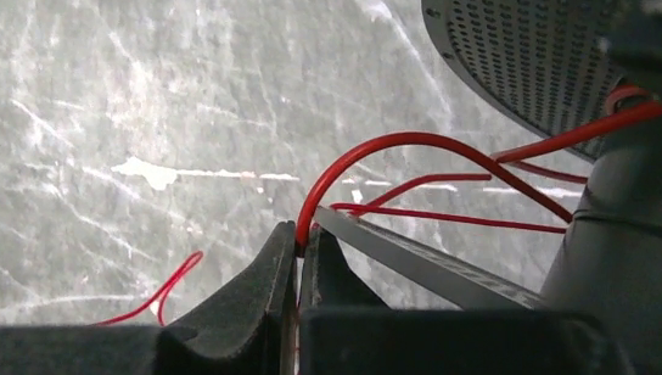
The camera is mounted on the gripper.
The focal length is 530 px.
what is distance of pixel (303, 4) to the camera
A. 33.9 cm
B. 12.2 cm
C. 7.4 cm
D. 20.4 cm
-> A. 33.9 cm
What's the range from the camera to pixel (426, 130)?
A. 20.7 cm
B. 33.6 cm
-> B. 33.6 cm
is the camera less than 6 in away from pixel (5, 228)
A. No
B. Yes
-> A. No
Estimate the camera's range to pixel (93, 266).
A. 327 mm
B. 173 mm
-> A. 327 mm
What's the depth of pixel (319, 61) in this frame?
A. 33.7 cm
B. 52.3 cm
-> A. 33.7 cm
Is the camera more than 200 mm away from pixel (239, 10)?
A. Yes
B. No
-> A. Yes
